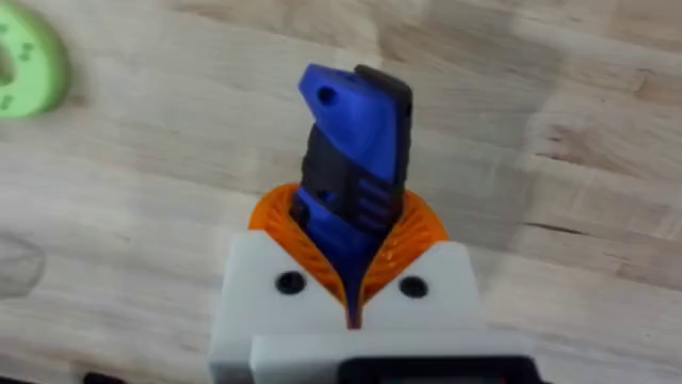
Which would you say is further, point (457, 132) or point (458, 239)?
point (458, 239)

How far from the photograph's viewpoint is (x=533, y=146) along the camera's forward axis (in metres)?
0.32

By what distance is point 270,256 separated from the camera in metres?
0.15

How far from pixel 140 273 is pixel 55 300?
4.04 inches

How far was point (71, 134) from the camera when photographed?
334mm

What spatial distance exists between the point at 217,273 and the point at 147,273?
0.07 m

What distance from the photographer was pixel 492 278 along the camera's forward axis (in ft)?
1.18

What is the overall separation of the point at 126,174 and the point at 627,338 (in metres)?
0.49

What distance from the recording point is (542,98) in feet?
0.99

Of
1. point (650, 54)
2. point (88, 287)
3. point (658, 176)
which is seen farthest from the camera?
point (88, 287)

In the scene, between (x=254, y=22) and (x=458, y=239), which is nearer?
(x=254, y=22)

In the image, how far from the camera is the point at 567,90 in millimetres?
299

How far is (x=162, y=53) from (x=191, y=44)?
0.03 m

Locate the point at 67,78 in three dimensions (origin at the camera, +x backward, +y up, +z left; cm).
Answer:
(-31.3, 8.7, 22.3)

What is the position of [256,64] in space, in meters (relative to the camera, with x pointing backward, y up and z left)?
(-0.305, 0.095, 0.070)

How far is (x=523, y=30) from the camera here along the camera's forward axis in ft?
0.94

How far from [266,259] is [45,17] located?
297 millimetres

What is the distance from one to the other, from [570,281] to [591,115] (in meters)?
0.15

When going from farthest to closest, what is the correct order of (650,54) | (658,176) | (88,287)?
(88,287) → (658,176) → (650,54)

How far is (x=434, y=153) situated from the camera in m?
0.32

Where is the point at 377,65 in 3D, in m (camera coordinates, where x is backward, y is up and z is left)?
(-0.300, 0.093, -0.025)

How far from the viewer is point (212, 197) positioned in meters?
0.35

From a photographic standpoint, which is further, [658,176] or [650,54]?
[658,176]
